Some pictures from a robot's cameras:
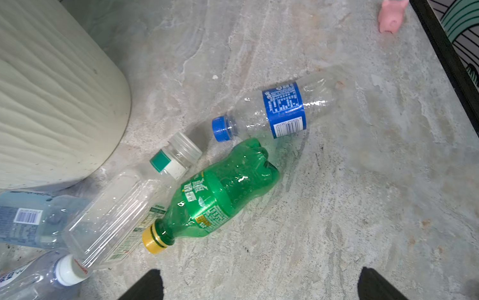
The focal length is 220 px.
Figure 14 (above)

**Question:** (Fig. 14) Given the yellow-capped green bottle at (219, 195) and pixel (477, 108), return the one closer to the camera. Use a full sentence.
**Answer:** Of the yellow-capped green bottle at (219, 195) and pixel (477, 108), the lower depth value goes to the yellow-capped green bottle at (219, 195).

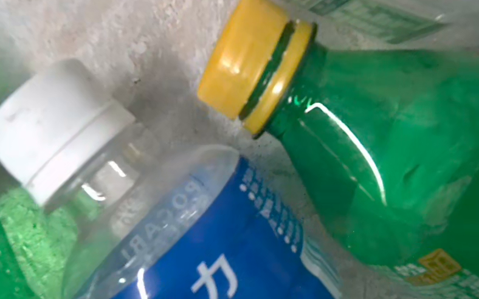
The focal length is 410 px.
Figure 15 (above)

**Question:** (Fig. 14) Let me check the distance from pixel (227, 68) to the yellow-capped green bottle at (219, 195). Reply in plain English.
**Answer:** Straight-line distance, pixel (227, 68) to the yellow-capped green bottle at (219, 195): 0.202 metres.

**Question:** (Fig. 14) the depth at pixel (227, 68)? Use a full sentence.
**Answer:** The range from the camera to pixel (227, 68) is 0.343 metres.

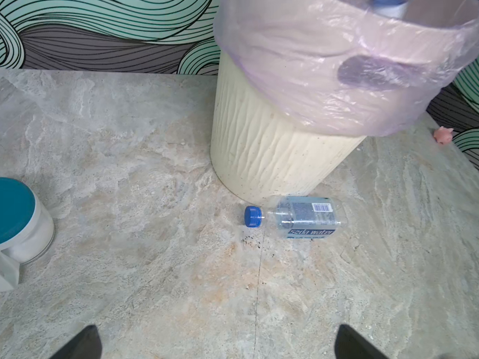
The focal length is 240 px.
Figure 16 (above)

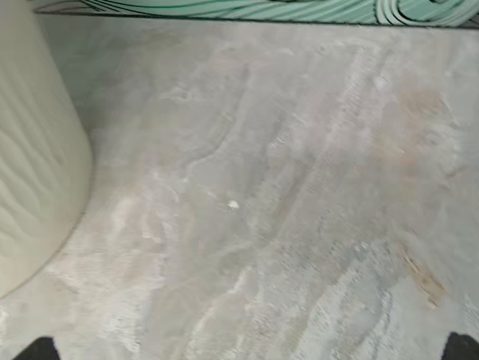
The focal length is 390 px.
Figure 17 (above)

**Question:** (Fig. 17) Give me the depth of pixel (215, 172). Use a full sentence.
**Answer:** In camera coordinates, pixel (215, 172) has a depth of 0.387 metres.

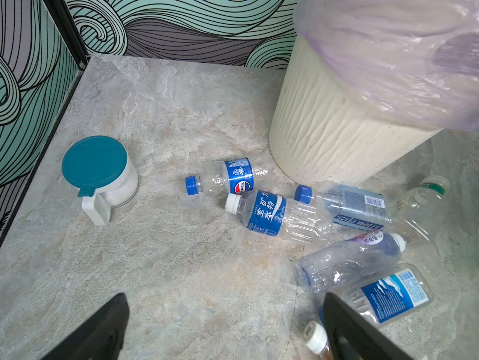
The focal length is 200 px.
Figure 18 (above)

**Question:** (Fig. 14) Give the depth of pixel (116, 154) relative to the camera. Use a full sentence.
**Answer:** From where the picture was taken, pixel (116, 154) is about 0.334 metres away.

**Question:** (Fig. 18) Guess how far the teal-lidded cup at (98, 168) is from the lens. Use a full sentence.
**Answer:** The camera depth at the teal-lidded cup at (98, 168) is 0.272 metres.

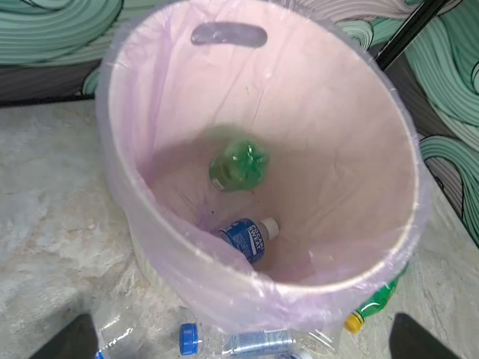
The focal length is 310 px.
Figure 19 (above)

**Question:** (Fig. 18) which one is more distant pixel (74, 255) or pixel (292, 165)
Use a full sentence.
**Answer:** Between pixel (74, 255) and pixel (292, 165), the object deeper in the scene is pixel (292, 165).

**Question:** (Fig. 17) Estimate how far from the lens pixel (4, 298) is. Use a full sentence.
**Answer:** Pixel (4, 298) sits 0.335 metres from the camera.

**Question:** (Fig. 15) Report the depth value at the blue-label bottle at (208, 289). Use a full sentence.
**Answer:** Seen from the camera, the blue-label bottle at (208, 289) lies at a depth of 0.082 metres.

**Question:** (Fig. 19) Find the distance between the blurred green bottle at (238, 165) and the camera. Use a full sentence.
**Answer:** From where the picture was taken, the blurred green bottle at (238, 165) is about 0.458 metres away.

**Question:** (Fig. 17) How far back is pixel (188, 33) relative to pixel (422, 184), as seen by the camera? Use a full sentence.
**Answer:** Measured from the camera, pixel (188, 33) sits behind pixel (422, 184) by 0.116 metres.

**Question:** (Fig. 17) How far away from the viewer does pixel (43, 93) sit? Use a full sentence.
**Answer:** The estimated depth of pixel (43, 93) from the camera is 0.273 metres.

